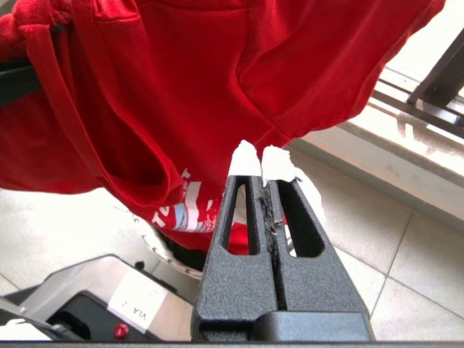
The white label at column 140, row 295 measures 0.10 meters across.
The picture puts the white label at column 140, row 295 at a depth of 0.72 meters.
